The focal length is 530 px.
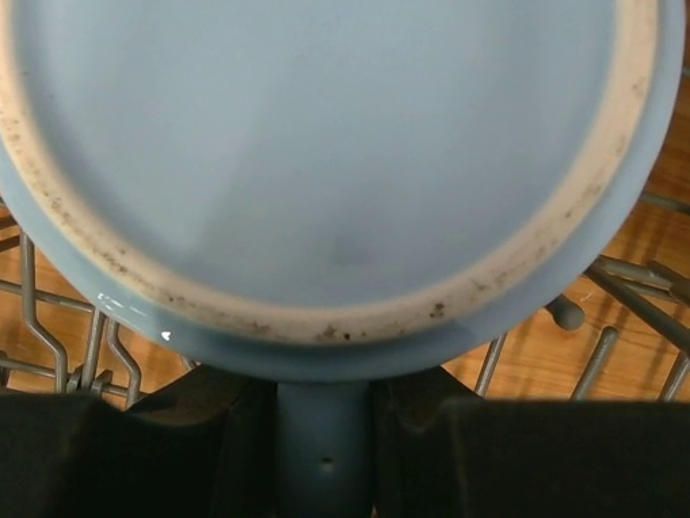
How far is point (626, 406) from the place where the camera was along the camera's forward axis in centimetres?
3.5

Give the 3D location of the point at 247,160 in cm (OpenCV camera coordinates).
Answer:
(-1.3, -1.3, 7.1)

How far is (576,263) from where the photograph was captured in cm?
7.1

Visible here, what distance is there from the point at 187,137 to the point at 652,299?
0.627 feet

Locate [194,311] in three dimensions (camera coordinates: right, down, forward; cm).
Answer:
(-2.0, 0.7, 7.0)

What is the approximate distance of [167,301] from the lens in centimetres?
7.0

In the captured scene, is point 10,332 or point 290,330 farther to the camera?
point 10,332

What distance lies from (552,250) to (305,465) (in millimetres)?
47

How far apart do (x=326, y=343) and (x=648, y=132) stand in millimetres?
52

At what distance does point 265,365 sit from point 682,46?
0.238ft

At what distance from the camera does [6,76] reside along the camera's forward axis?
0.068 meters

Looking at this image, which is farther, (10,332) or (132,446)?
(10,332)

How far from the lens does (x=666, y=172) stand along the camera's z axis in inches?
7.44

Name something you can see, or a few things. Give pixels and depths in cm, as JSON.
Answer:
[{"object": "blue cup", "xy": [319, 120], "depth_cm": 7.0}]

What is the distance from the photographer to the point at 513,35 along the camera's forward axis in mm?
68

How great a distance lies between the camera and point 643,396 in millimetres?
219

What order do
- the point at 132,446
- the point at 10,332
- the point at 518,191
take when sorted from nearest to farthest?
the point at 132,446 < the point at 518,191 < the point at 10,332

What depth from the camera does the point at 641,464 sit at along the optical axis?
32mm
